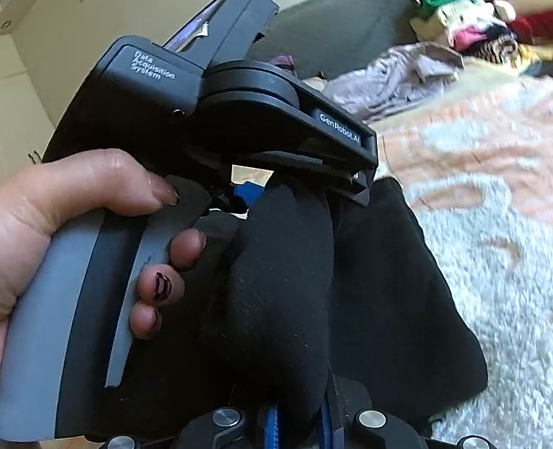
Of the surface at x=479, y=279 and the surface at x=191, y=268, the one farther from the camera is the surface at x=479, y=279.
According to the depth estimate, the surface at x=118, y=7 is 201.0 cm from the camera.
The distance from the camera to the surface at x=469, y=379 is 10.8 cm.
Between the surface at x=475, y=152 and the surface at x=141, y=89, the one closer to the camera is the surface at x=141, y=89.
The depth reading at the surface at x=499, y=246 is 18.4 cm.
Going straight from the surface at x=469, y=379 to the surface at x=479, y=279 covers 8.0 cm.
